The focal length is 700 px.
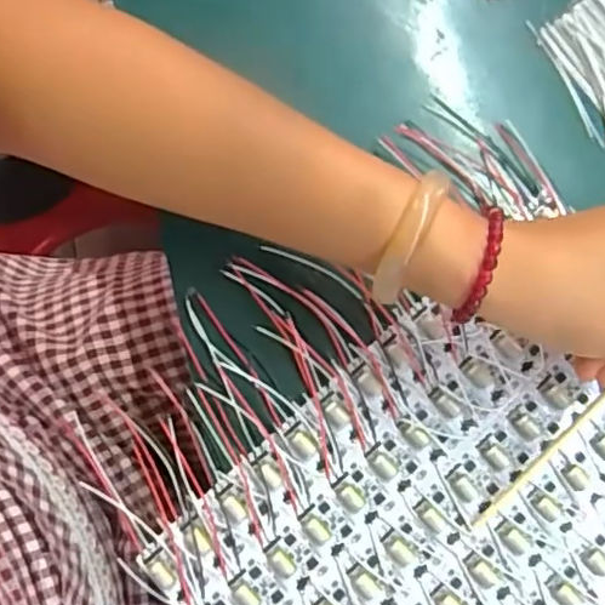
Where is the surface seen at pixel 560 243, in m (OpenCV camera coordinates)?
(0.105, -0.024, 0.282)

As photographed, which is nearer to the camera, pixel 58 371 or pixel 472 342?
pixel 472 342

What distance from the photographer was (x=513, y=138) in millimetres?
396

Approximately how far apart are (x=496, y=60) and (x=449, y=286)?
191 mm

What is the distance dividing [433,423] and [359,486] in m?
0.049

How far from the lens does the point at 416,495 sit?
341mm

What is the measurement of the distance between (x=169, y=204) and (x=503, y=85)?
8.15 inches

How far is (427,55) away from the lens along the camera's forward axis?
0.410 metres

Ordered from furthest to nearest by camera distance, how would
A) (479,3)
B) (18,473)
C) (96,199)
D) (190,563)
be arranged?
(96,199), (479,3), (18,473), (190,563)

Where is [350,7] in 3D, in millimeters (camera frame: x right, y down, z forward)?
(29, -168, 416)

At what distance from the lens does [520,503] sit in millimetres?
339

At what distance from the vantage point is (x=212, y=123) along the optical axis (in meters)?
0.294

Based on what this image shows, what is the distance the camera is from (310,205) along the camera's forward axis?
0.301 m

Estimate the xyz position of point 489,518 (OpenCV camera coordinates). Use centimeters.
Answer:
(9.3, 10.7, 33.5)

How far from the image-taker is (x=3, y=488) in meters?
0.369

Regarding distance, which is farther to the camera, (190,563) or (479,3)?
(479,3)

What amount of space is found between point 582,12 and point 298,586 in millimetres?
351

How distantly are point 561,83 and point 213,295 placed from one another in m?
0.235

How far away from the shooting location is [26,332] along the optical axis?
443 mm

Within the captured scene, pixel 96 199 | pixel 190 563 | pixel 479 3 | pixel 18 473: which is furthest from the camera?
pixel 96 199

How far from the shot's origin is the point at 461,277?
279 mm

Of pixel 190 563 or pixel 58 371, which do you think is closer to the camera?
pixel 190 563
